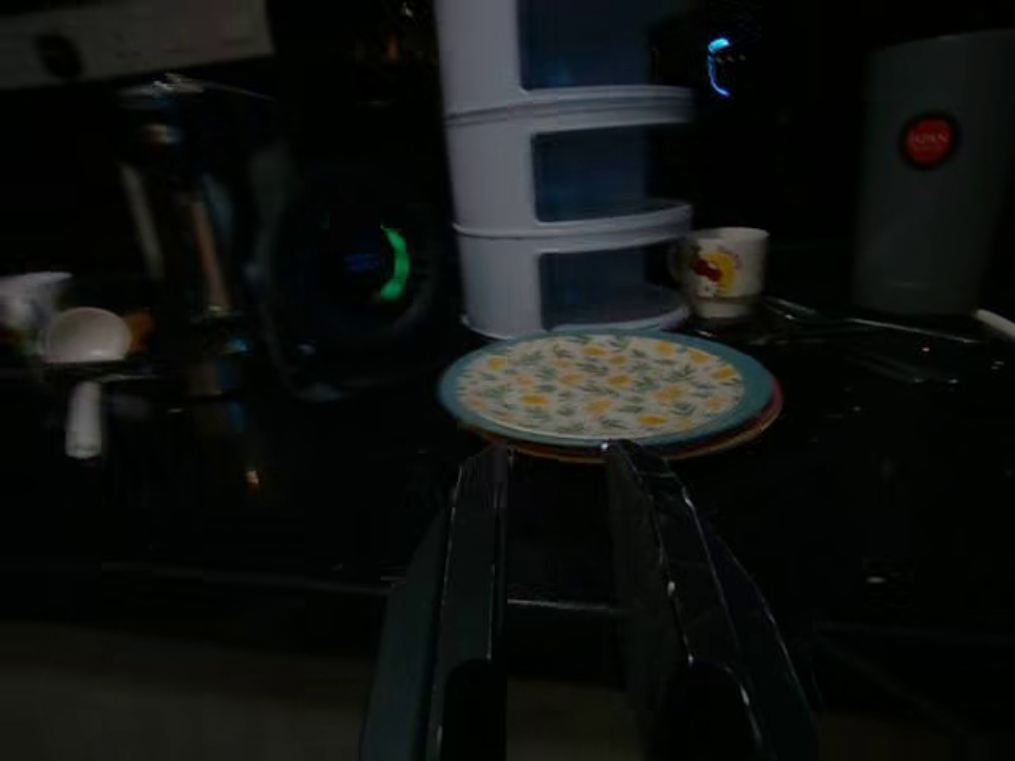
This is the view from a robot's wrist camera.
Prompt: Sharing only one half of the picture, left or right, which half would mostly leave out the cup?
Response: left

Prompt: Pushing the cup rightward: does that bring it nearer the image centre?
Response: no

